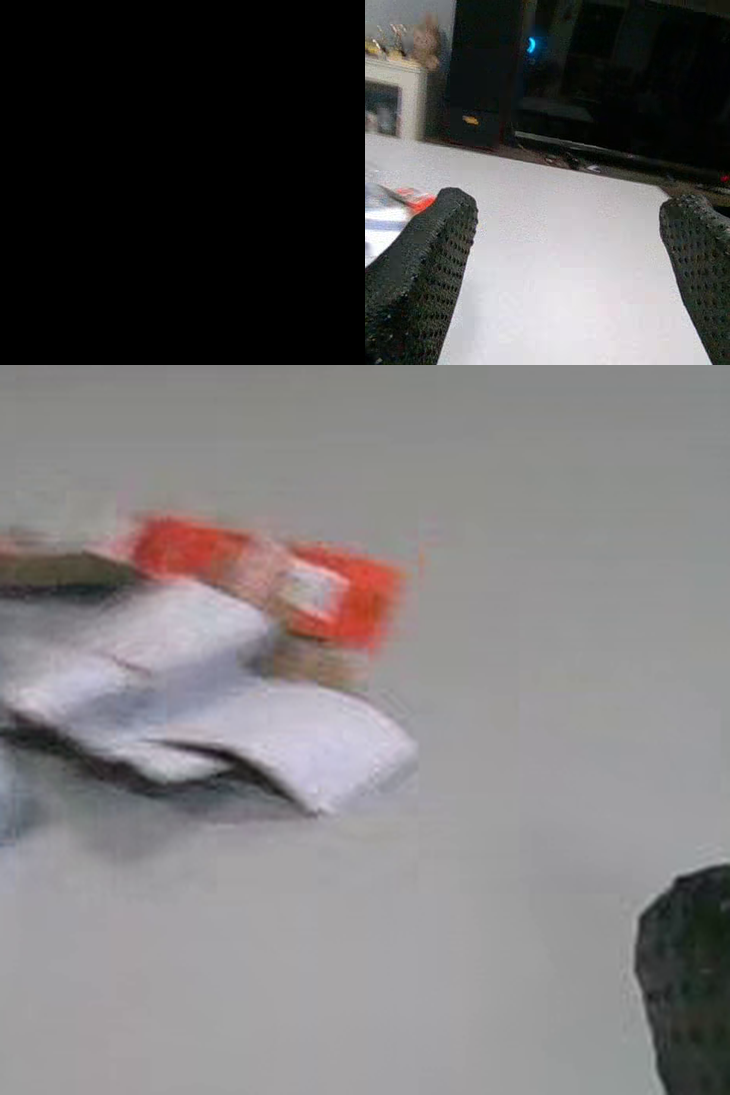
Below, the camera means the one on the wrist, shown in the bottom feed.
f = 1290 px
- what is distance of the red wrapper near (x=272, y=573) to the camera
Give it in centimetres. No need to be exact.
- Around 43 centimetres
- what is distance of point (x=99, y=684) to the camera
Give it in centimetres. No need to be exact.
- Around 32 centimetres
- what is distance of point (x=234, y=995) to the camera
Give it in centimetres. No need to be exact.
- Around 26 centimetres
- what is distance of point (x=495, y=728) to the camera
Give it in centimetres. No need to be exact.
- Around 37 centimetres
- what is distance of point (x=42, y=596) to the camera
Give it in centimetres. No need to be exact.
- Around 43 centimetres
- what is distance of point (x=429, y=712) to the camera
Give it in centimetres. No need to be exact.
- Around 37 centimetres
